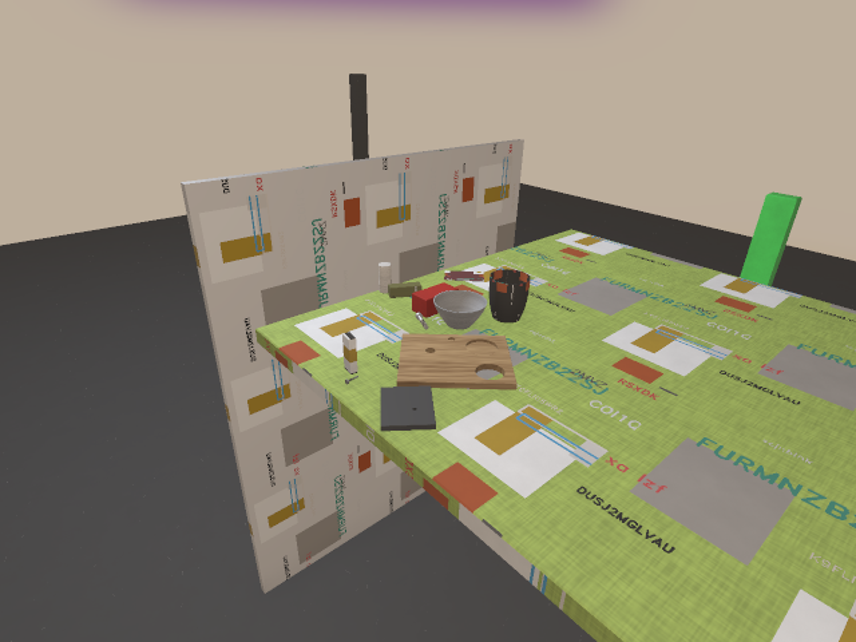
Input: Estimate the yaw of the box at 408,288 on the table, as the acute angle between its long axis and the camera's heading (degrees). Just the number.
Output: 75
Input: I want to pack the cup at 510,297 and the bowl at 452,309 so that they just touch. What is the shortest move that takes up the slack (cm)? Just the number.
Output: 1.2
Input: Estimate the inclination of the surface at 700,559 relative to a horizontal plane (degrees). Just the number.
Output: 0
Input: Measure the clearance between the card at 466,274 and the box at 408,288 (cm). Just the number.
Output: 8.3
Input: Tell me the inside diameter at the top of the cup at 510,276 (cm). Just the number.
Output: 6.9
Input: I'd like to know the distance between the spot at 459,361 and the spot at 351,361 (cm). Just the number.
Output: 16.6
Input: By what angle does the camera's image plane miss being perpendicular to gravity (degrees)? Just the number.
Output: 63
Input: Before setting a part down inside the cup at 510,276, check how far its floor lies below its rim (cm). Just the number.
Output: 7.5
